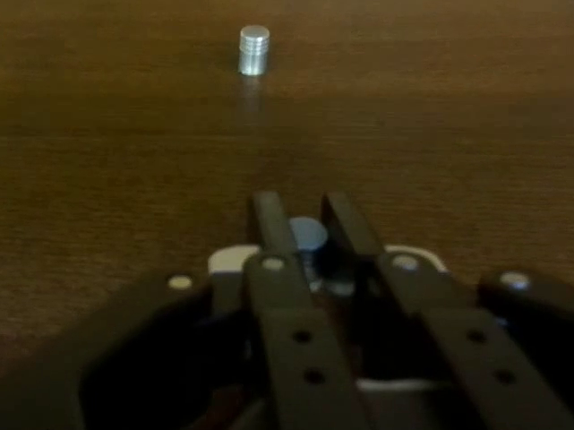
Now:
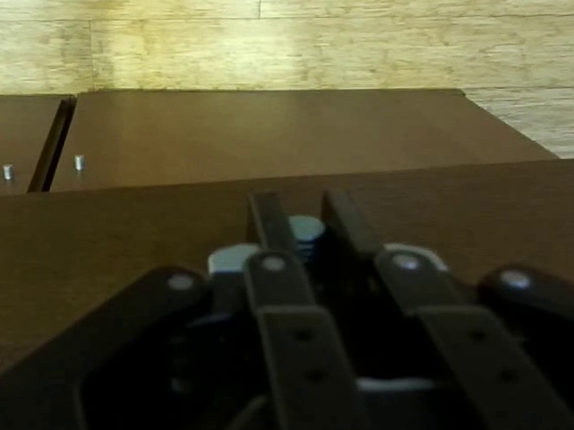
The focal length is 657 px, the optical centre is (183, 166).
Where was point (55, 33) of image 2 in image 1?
out of view
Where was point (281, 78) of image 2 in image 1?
out of view
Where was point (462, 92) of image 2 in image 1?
out of view
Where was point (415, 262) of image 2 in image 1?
on the gripper
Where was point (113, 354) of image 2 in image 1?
on the gripper
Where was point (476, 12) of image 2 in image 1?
out of view
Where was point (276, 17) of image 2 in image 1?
out of view
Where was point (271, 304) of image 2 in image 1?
on the gripper
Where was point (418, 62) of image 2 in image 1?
out of view
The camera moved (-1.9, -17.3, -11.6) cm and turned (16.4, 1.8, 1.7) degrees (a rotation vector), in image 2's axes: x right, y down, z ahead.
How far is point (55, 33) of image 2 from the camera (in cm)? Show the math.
Same point in image 1: out of view, so can't triangulate
Depth ≈ 118.5 cm
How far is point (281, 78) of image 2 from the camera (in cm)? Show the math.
Same point in image 1: out of view, so can't triangulate
Depth ≈ 124.9 cm
